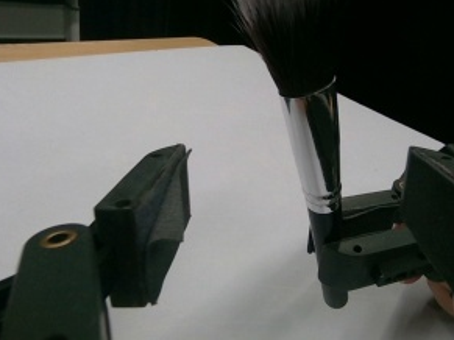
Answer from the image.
Give your best guess for how wide the silver ferrule is.
-> 1.2 centimeters
Estimate depth: the silver ferrule.
A. 8.7 centimeters
B. 5.9 centimeters
-> A
